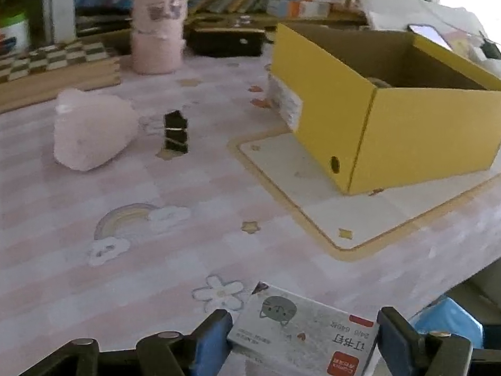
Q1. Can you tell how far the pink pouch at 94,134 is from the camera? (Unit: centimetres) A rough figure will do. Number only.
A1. 33

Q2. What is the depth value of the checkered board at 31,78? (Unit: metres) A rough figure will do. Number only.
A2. 0.42

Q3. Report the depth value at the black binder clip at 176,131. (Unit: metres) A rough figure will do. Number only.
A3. 0.39

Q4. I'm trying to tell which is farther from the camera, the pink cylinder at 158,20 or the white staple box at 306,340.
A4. pink cylinder

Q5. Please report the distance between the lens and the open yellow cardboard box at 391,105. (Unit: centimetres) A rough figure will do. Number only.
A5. 33

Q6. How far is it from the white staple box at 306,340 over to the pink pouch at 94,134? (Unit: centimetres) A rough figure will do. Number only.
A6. 31

